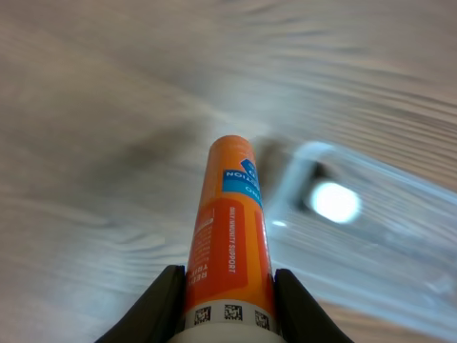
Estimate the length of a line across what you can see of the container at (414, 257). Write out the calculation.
Physical span ≈ 18.9 cm
Edge pixels: (378, 316), (431, 183)
Span in the image = √((431 - 378)² + (316 - 183)²) = 143 px
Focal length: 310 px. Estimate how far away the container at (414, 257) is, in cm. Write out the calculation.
Distance from the camera = focal length · physical span / span in the image = 310 · 18.9 / 143 = 41.0 cm
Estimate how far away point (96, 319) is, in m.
0.37
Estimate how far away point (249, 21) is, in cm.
32.6
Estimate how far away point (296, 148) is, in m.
0.36
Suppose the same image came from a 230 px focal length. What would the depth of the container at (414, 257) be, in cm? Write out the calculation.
Distance from the camera = focal length · physical span / span in the image = 230 · 18.9 / 143 = 30.4 cm
